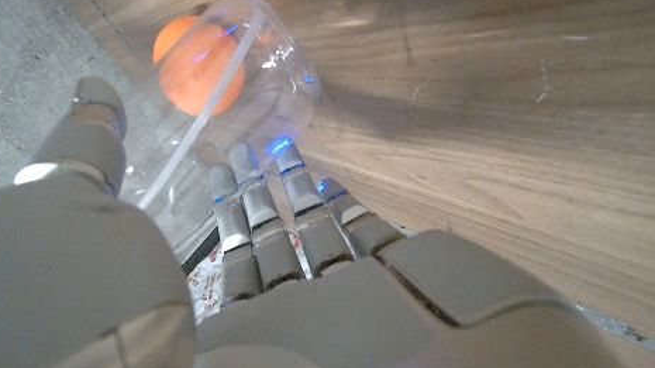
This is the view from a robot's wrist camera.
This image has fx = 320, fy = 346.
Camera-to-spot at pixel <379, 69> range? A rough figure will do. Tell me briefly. That's 0.19 metres.
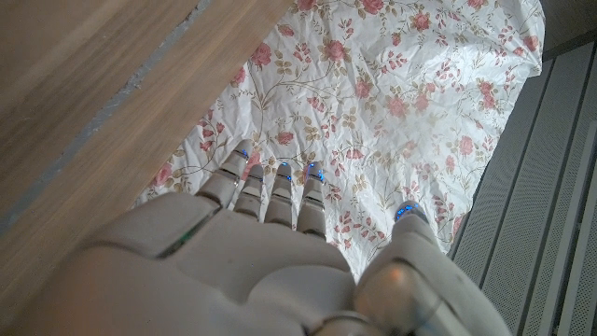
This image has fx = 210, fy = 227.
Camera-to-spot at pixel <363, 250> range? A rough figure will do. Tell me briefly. That's 0.61 metres.
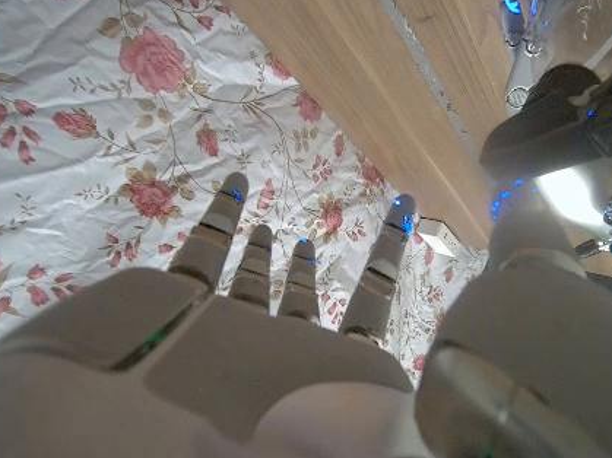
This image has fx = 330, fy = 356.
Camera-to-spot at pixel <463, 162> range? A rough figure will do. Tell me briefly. That's 0.58 metres.
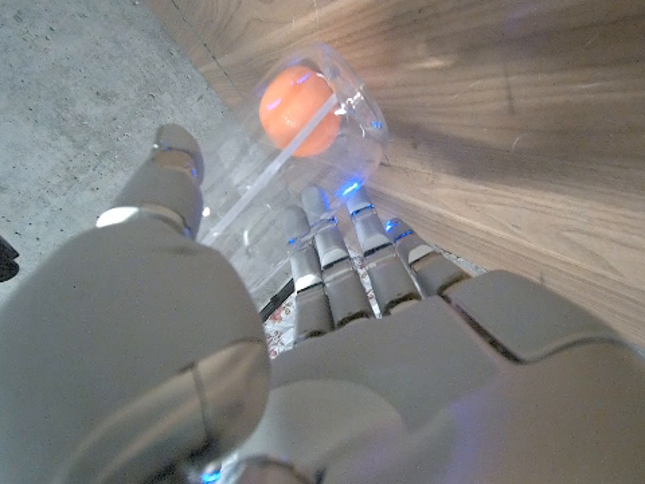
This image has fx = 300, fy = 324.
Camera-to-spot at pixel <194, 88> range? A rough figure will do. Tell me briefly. That's 0.76 metres.
